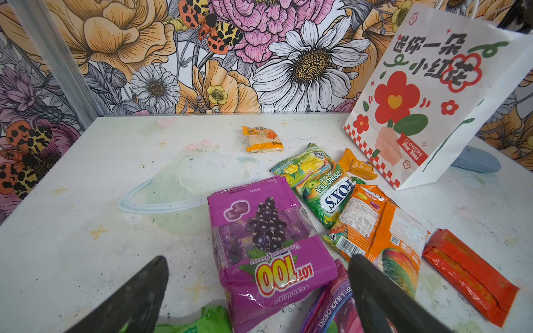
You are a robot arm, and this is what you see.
Operator: Is the berry packet at 332,314 farther from the camera or closer to it than the green packet at 320,184?
Robot: closer
Operator: If you start at the berry packet at 332,314 and move toward the purple packet at 259,230 in the picture, do you go down or up?
Robot: up
Operator: Assume the gripper stays where it is. Does the green packet at 320,184 need to move right to align with it? (Y/N)
Robot: N
Operator: In the displayed image, does the green packet at 320,184 lie down or up relative to the berry packet at 332,314?
Robot: up
